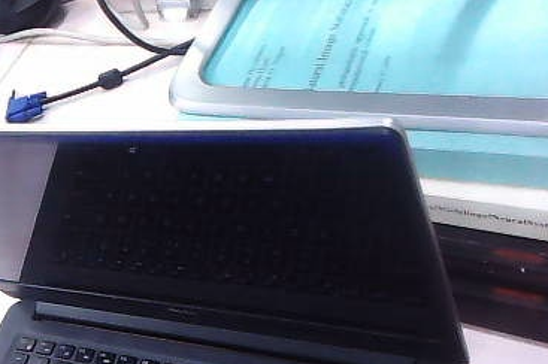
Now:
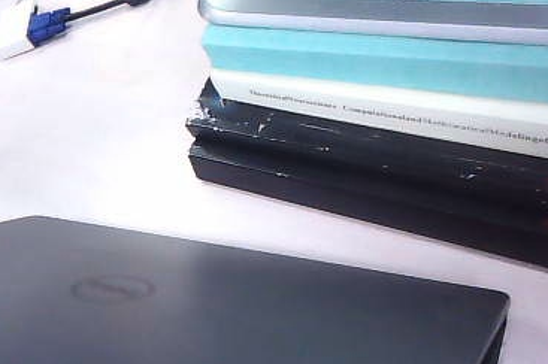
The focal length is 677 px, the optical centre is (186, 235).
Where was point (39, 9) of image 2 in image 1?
[17, 93]
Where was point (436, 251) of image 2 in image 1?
hidden
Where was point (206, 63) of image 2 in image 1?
hidden
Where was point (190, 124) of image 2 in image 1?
hidden
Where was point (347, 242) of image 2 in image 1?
hidden
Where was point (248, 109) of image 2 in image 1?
hidden
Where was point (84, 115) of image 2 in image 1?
hidden
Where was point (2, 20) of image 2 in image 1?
out of view
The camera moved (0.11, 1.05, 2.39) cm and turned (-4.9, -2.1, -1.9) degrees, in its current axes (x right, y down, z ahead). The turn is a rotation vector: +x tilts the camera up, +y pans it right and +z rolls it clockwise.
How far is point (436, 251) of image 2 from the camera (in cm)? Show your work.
Same point in image 1: hidden, so can't triangulate
Depth ≈ 38.2 cm
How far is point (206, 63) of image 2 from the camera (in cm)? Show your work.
Same point in image 1: hidden, so can't triangulate
Depth ≈ 54.3 cm
